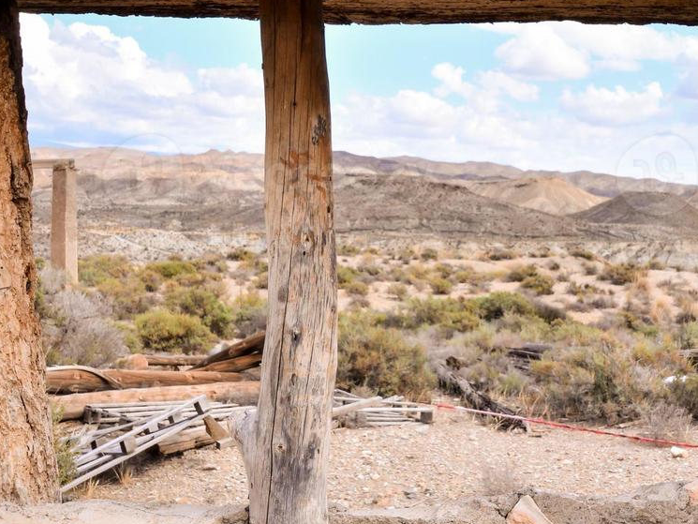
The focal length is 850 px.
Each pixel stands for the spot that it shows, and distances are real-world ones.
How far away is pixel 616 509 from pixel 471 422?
360 centimetres

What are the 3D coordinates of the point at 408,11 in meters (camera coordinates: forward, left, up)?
(2.85, -0.20, 0.86)

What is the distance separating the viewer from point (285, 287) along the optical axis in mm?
2414

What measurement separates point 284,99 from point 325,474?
1.06m

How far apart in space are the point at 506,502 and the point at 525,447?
116 inches

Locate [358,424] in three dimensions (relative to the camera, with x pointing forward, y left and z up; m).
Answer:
(5.87, -0.08, -1.09)

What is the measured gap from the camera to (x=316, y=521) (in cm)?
244

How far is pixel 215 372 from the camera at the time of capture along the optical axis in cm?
645

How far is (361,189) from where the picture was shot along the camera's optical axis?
26.3 meters

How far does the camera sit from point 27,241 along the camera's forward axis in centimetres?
264

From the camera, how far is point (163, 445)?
5123 mm

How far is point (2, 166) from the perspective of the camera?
2525 mm

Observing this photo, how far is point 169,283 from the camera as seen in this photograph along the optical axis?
43.3 ft

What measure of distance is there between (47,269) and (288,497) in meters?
7.55

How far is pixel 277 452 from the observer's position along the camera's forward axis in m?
2.43

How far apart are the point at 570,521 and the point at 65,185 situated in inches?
335

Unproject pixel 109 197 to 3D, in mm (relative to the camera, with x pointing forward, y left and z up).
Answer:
(33622, 9066, 2533)

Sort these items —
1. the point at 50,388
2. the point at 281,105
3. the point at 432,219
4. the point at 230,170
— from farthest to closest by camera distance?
the point at 230,170
the point at 432,219
the point at 50,388
the point at 281,105

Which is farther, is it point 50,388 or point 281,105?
point 50,388

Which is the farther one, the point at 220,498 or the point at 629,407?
the point at 629,407

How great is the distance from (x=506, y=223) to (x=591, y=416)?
17.4m

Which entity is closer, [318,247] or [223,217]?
[318,247]

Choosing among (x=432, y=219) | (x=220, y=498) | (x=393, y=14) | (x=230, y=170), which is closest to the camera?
(x=393, y=14)
